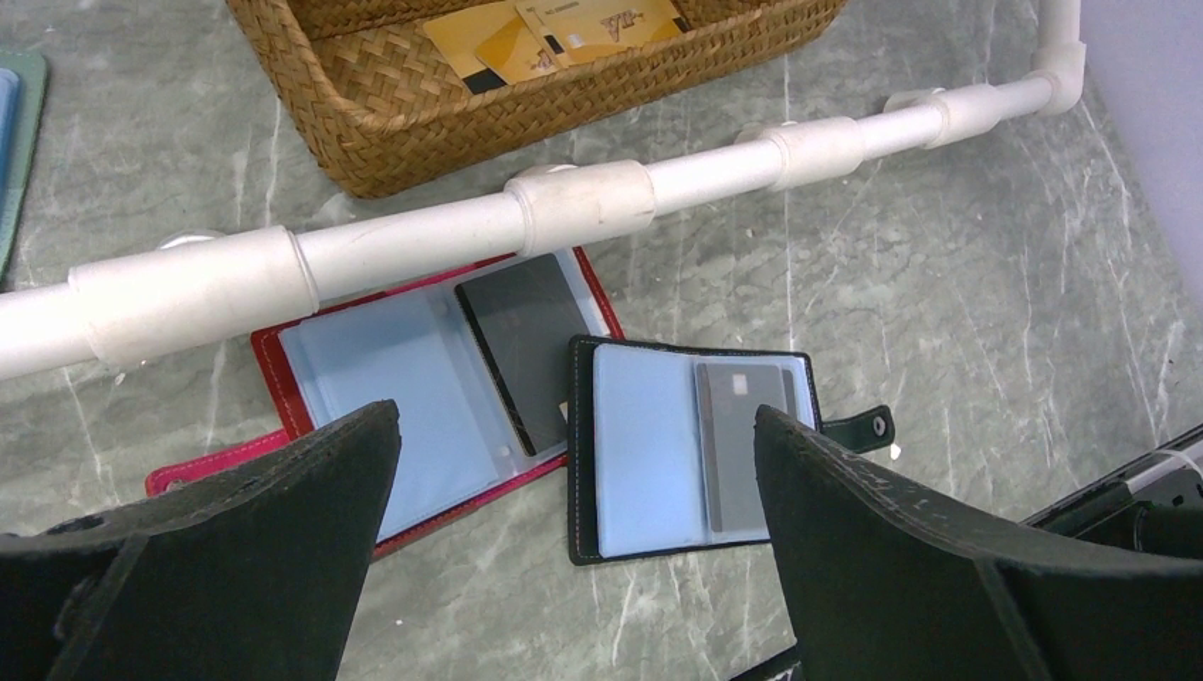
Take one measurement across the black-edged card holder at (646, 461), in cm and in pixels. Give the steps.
Physical size ~ 10.3 cm
Opposite edges: (731, 349), (731, 545)
Size in the image = 545 - 349 = 196 px
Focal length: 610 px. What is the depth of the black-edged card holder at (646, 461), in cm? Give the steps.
Distance from the camera = focal length * physical size / size in the image = 610 * 10.3 / 196 = 32.1 cm
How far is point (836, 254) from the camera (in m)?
0.396
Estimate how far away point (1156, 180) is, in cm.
59.1
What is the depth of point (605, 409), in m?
0.286
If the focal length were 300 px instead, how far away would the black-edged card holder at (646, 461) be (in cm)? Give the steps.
Distance from the camera = focal length * physical size / size in the image = 300 * 10.3 / 196 = 15.8 cm
